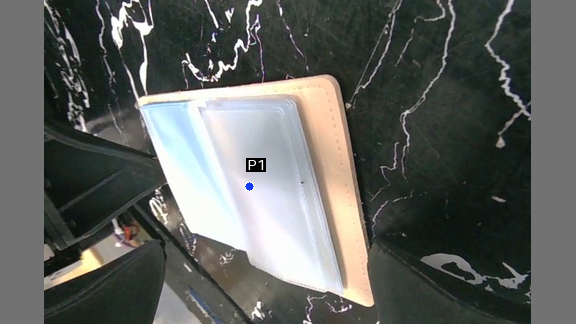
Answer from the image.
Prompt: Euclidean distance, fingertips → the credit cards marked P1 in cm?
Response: 3.8 cm

